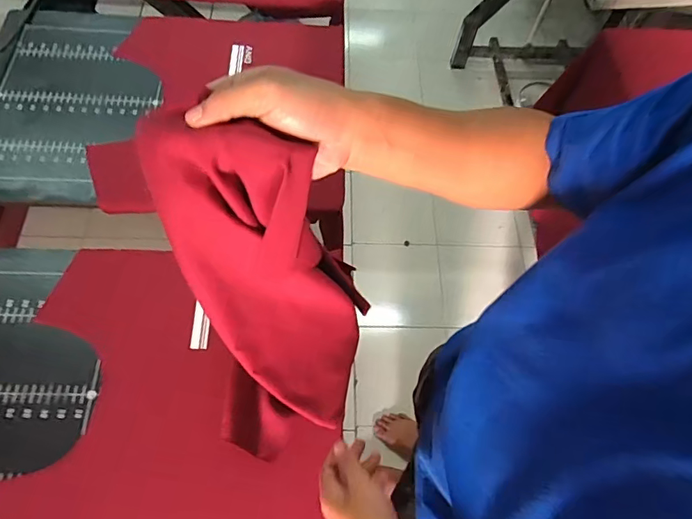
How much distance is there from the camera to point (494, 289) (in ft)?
5.46

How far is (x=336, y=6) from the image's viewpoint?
0.97 metres

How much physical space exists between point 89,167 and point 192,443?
451 millimetres

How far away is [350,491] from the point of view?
446 millimetres

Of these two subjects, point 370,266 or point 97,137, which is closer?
point 97,137

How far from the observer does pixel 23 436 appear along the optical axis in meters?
0.56

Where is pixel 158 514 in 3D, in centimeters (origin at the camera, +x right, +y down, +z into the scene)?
(-21.0, 28.7, 52.6)

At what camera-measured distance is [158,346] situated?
2.001 feet

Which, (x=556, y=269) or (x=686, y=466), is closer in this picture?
(x=686, y=466)

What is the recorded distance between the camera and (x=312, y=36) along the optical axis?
926 mm

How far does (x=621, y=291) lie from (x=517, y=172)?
0.16 metres

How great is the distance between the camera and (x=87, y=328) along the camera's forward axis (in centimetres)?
61.4

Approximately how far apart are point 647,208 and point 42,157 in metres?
0.81

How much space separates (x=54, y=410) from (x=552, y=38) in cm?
257.7

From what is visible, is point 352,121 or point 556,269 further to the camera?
point 556,269

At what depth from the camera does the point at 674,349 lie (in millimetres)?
250

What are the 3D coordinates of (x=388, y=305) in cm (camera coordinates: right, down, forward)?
(15.1, 16.2, 165.3)

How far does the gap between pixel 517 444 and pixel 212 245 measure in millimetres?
302

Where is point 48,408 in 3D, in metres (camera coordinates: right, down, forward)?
(-0.365, 0.184, 0.574)

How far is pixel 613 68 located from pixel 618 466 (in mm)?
1029

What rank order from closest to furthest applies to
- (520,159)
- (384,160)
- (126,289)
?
(384,160) → (520,159) → (126,289)

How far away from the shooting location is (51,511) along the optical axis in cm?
52.5

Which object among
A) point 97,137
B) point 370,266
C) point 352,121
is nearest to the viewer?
point 352,121
